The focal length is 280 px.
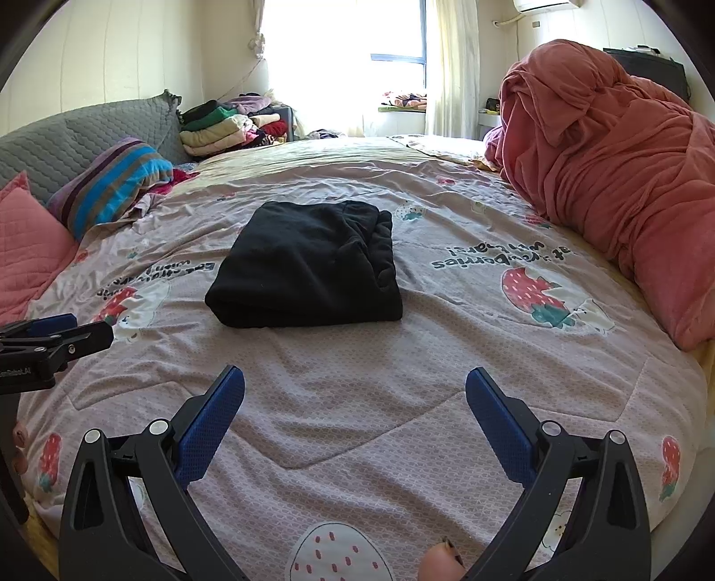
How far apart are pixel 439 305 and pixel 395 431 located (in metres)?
0.14

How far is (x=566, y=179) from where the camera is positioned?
0.38 m

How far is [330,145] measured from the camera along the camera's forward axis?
1.32 metres

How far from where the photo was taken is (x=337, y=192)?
600 mm

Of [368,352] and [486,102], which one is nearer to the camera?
[368,352]

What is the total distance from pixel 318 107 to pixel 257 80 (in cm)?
70.8

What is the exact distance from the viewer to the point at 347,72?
2.08 meters

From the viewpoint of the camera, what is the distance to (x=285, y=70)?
6.504ft

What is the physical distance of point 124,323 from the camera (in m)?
0.27

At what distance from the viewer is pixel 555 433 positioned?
5.7 cm

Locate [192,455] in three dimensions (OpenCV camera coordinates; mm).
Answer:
(-49, 49, 61)

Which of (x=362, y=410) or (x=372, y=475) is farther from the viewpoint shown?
(x=362, y=410)

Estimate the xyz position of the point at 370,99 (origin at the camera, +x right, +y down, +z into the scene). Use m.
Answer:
(0.152, -1.969, 2.281)

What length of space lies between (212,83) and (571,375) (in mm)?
3250

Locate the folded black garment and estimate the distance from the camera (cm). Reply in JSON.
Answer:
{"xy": [309, 268], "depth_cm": 27.6}

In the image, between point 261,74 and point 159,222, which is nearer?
point 159,222

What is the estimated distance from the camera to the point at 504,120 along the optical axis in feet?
1.49

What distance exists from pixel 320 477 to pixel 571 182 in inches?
23.13
